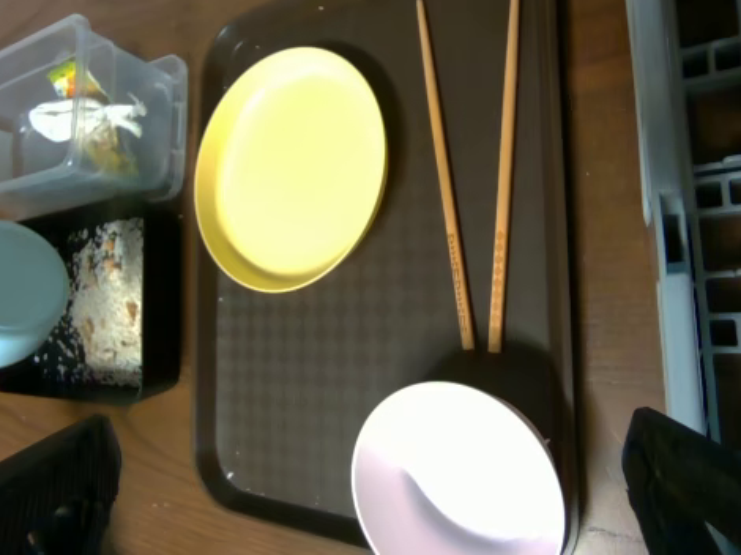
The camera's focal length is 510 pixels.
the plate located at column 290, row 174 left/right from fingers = left by 5.7 centimeters
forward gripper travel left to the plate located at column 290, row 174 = 32.2 centimeters
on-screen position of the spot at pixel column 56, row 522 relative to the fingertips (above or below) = below
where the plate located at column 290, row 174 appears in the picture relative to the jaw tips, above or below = above
